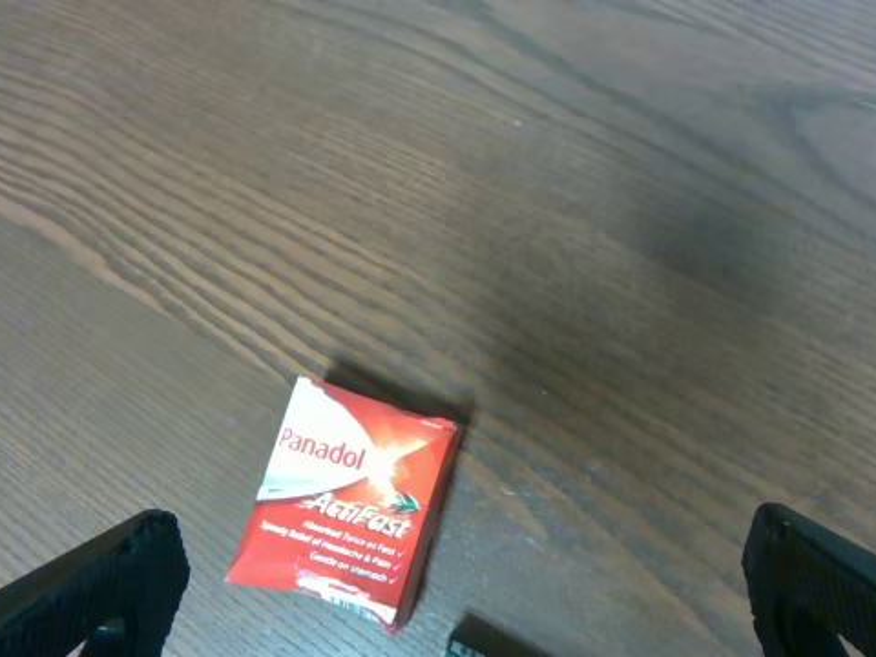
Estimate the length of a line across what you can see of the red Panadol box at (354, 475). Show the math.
Physical span: about 7.7 cm
Opposite edges: (318, 595), (377, 401)
Span in pixels = sqrt((377 - 318)^2 + (595 - 401)^2) = 203 px
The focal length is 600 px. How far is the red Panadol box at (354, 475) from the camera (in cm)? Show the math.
Distance = focal length * physical span / span in pixels = 600 * 7.7 / 203 = 22.8 cm
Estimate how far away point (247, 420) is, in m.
0.280
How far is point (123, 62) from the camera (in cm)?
35.8
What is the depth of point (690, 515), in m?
0.253
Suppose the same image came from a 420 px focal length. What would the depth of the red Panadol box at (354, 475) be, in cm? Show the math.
Distance = focal length * physical span / span in pixels = 420 * 7.7 / 203 = 15.9 cm
